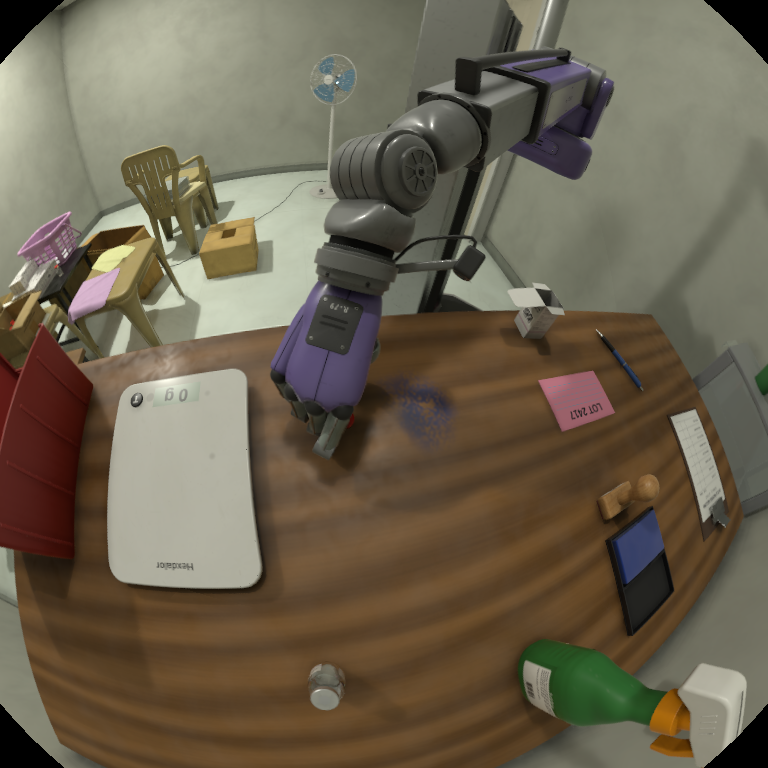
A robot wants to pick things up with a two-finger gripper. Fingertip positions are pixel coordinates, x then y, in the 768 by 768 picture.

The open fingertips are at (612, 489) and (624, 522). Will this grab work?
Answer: No

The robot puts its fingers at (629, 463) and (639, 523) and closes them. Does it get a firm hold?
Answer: Yes

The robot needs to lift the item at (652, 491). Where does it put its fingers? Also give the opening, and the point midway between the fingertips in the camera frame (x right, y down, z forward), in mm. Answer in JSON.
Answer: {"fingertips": [[630, 472], [643, 511]], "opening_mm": 52, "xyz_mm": [292, 125, 244]}

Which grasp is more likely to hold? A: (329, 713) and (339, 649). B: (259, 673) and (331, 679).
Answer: A

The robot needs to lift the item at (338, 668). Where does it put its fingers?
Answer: [[295, 676], [358, 685]]

